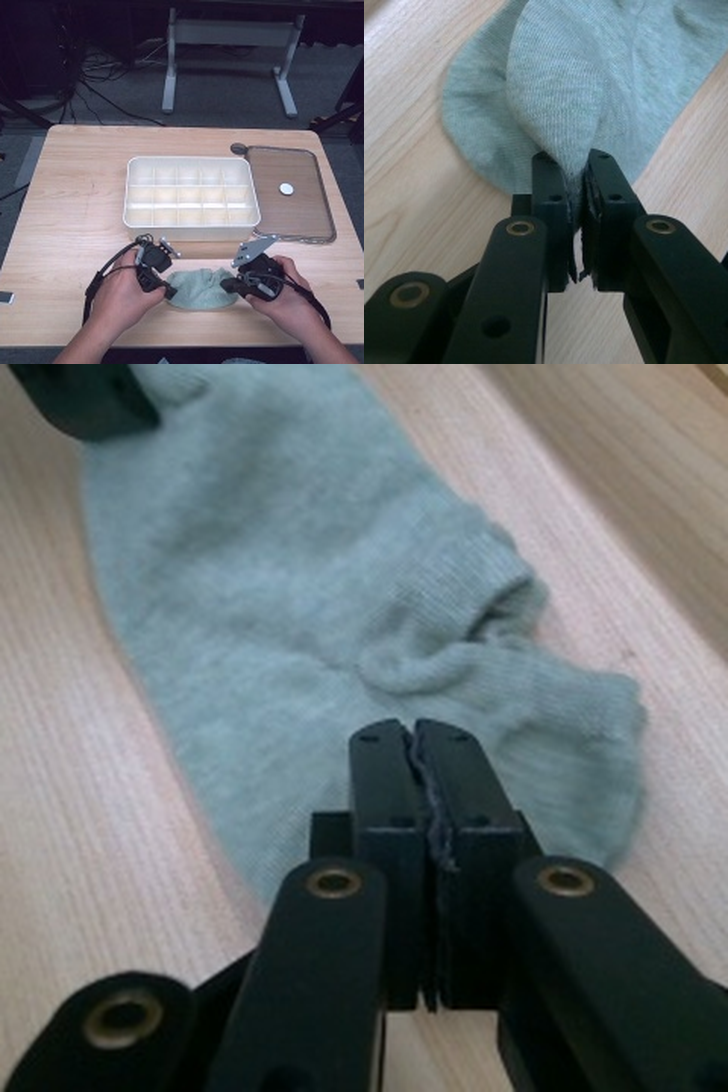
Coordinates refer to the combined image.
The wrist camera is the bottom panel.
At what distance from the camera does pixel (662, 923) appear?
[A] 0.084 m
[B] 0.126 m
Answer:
B
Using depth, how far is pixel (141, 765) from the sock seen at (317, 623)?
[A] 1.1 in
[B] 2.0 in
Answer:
B
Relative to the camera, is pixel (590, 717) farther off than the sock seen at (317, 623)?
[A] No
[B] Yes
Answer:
A
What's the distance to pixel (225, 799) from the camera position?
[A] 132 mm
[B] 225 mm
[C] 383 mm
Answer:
A
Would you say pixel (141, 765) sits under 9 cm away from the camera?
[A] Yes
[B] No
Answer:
B
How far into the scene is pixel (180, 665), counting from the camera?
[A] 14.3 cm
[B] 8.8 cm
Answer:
A
